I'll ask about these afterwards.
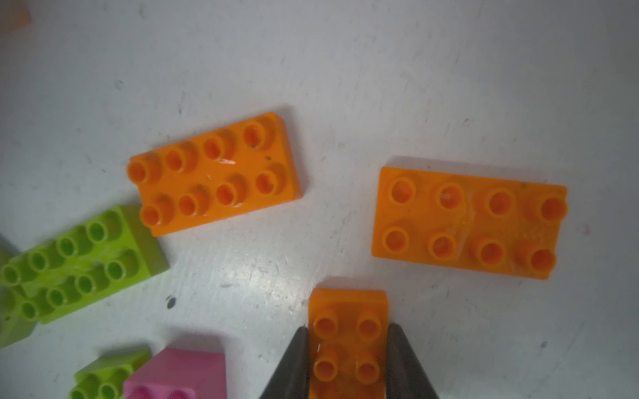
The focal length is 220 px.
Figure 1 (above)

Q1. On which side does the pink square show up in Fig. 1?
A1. Left.

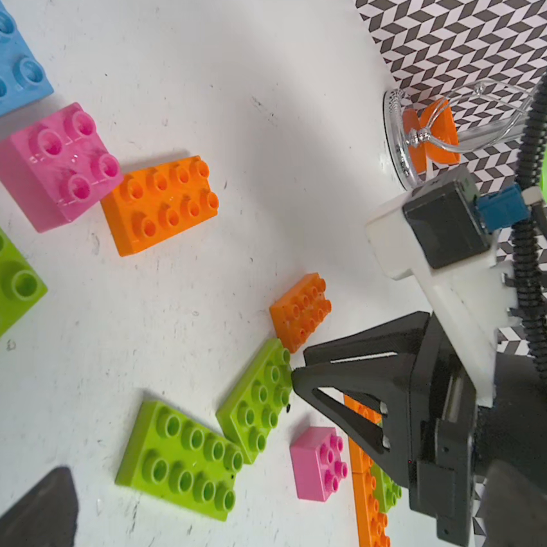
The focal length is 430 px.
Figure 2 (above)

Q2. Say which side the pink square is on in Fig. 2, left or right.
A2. Left.

